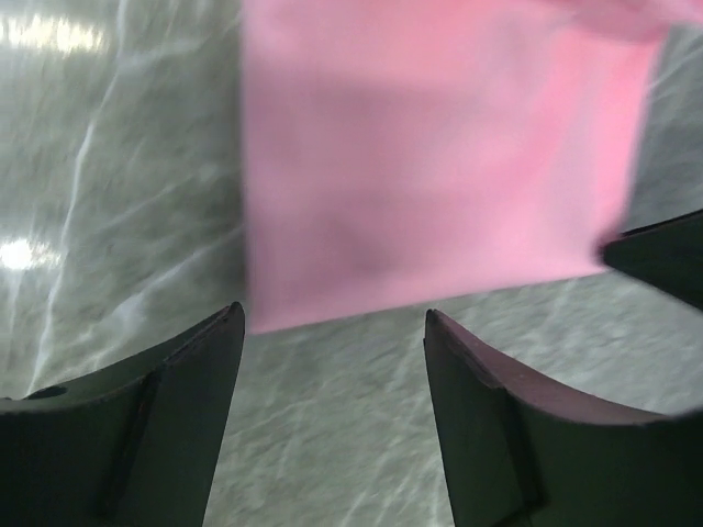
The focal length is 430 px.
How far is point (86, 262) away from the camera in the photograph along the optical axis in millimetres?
163

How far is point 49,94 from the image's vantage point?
140 mm

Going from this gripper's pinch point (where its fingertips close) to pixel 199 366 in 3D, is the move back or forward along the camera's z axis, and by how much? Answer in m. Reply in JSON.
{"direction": "back", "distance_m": 0.041}

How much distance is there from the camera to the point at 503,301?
272 millimetres

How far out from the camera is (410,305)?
9.45 inches

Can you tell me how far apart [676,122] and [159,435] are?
34.9 cm

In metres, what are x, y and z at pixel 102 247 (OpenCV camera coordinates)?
(-0.095, -0.007, 0.163)

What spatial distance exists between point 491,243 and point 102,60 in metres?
0.188

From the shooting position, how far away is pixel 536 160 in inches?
8.77

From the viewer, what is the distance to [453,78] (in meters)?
0.189

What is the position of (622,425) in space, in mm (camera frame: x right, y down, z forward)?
(27, 16, 42)

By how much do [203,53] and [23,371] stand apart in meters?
0.141

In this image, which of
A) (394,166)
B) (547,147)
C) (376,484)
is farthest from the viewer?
(376,484)

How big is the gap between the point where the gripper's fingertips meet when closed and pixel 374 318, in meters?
0.086

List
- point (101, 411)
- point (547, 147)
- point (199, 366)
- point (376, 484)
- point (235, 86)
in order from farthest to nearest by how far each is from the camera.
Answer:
point (376, 484) > point (547, 147) > point (235, 86) > point (199, 366) > point (101, 411)

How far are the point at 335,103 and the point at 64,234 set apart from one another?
11.4cm

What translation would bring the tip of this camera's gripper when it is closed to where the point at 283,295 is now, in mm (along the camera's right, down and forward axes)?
(-25, -4, 50)

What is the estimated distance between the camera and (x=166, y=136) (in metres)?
0.159

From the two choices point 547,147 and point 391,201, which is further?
point 547,147

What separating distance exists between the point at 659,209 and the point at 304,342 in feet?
0.911

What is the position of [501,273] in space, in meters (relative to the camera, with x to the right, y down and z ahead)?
(0.084, 0.004, 0.237)

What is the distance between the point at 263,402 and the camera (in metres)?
0.221

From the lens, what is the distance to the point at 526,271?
9.62 inches

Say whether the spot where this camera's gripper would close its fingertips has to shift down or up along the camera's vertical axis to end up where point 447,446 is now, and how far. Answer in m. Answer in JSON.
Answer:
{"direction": "down", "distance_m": 0.031}

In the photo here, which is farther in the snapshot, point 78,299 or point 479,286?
point 479,286

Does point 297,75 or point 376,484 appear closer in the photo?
point 297,75

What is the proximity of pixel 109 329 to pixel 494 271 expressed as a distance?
189mm
